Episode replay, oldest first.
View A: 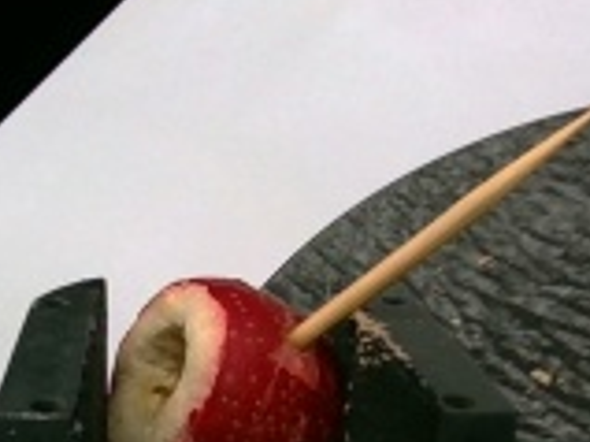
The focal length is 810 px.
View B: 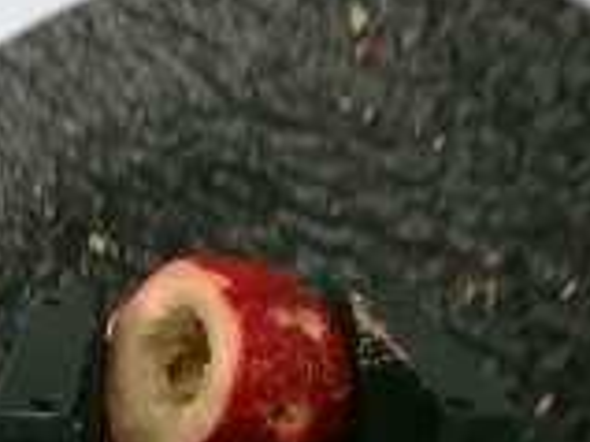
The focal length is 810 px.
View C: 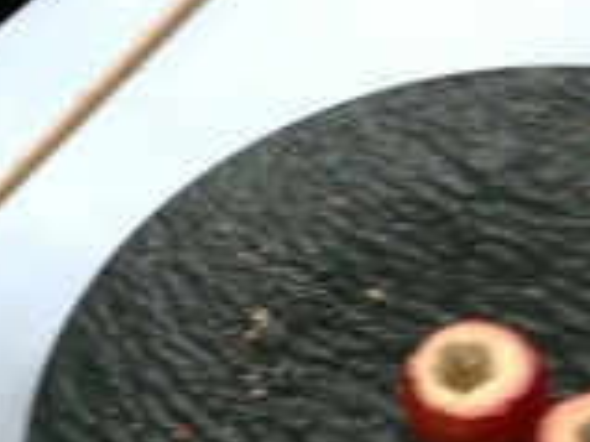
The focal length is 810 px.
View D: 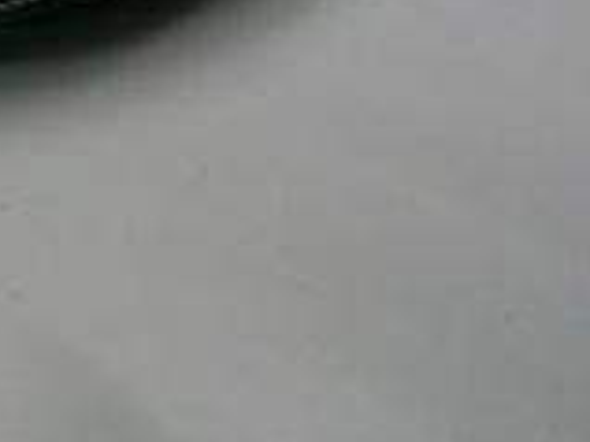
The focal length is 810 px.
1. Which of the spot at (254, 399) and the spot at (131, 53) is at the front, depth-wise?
the spot at (254, 399)
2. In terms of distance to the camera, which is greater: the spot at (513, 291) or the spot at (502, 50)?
the spot at (502, 50)
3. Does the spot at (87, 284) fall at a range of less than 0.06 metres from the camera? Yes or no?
no
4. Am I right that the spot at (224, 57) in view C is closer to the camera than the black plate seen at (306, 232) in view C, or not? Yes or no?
no
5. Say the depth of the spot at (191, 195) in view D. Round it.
0.15 metres
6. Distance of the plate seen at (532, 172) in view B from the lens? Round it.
0.15 metres
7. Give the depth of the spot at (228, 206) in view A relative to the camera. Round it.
0.32 metres
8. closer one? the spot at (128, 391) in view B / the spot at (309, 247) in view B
the spot at (128, 391) in view B
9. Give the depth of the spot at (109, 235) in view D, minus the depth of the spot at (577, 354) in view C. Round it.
-0.04 metres
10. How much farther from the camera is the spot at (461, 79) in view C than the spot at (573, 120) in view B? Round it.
0.12 metres
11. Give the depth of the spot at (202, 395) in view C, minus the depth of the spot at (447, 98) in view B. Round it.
0.05 metres
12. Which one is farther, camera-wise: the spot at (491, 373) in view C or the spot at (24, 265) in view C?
the spot at (24, 265) in view C
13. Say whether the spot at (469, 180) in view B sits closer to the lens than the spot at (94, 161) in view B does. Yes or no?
yes
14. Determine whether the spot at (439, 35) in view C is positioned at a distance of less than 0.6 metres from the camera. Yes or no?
yes
